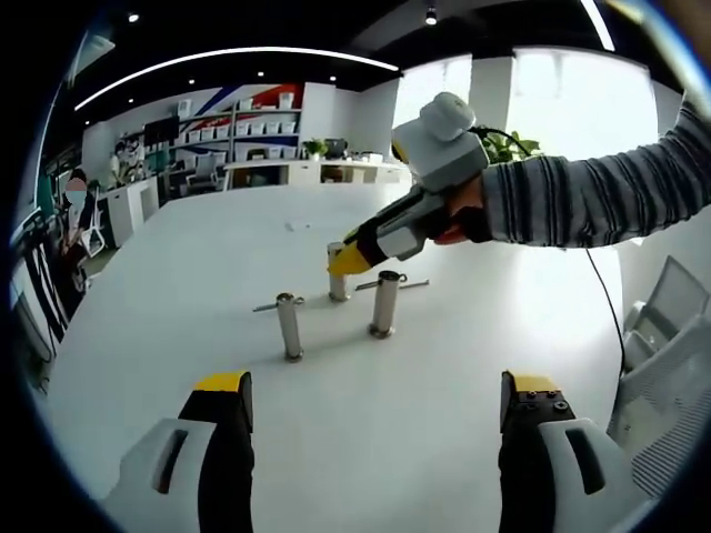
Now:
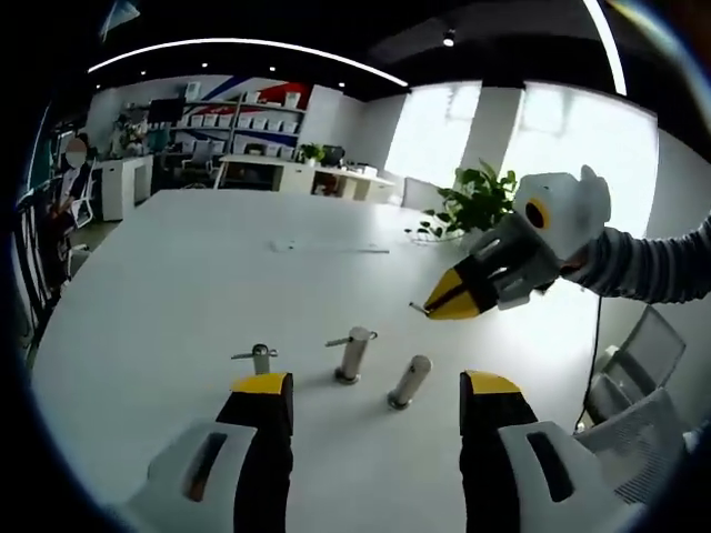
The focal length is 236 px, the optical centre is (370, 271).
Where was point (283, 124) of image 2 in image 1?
[281, 126]
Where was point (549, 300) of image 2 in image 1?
[571, 256]
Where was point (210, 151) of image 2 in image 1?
[213, 163]
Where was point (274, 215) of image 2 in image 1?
[285, 203]
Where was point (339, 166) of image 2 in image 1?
[344, 157]
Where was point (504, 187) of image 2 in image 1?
[510, 148]
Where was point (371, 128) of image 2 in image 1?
[370, 116]
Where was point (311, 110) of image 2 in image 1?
[307, 108]
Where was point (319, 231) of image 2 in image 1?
[332, 211]
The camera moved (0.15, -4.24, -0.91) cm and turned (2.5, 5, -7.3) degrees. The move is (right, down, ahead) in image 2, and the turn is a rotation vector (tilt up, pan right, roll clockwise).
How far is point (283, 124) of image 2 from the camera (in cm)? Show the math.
Match in image 1: (281, 126)
Lens distortion: too large to triangulate
Depth by eye ~ 398.7 cm
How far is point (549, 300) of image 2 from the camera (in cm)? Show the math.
Match in image 1: (571, 256)
Lens distortion: too large to triangulate
Depth by eye ~ 66.9 cm
